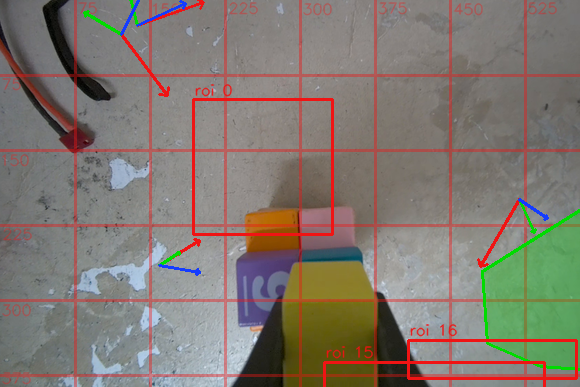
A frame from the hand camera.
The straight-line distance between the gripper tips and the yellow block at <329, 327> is 0.029 m.
